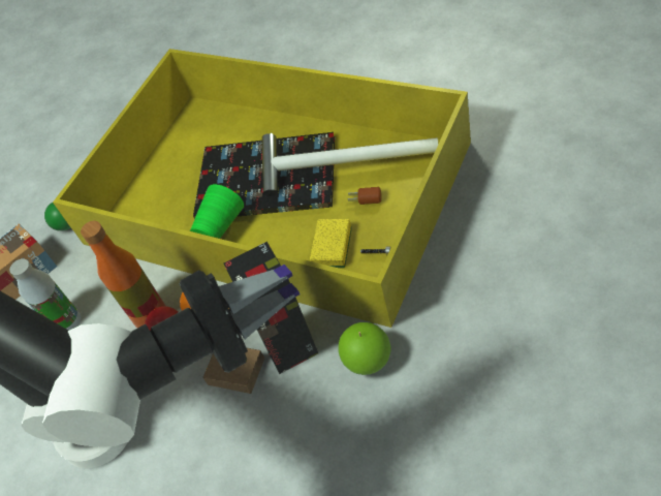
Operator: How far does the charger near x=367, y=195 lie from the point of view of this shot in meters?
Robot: 1.34 metres
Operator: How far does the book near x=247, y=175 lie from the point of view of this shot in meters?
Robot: 1.44 metres
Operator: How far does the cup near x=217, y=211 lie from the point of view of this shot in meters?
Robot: 1.32 metres
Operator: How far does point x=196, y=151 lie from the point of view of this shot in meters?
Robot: 1.52 metres
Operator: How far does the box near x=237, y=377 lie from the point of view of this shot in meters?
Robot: 1.17 metres
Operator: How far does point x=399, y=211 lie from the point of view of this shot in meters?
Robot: 1.34 metres
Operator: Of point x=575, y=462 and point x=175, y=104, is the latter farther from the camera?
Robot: yes
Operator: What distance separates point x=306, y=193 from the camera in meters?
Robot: 1.38 metres
